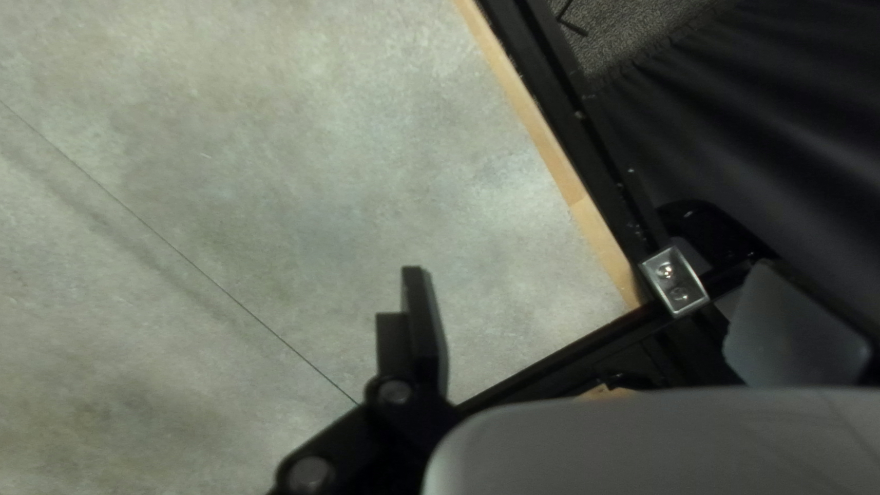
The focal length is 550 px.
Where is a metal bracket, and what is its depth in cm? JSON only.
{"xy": [672, 279], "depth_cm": 28.2}
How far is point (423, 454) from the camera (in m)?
0.091
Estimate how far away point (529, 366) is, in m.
0.321
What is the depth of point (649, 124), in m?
0.883
